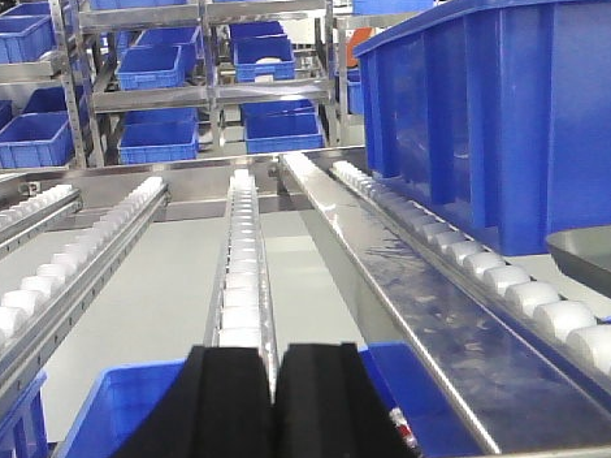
The camera is separated from the surface at (423,89) by 57.8 cm.
The camera is separated from the surface at (61,175) by 108.0 cm.
The camera is separated from the surface at (386,298) by 34.7 cm.
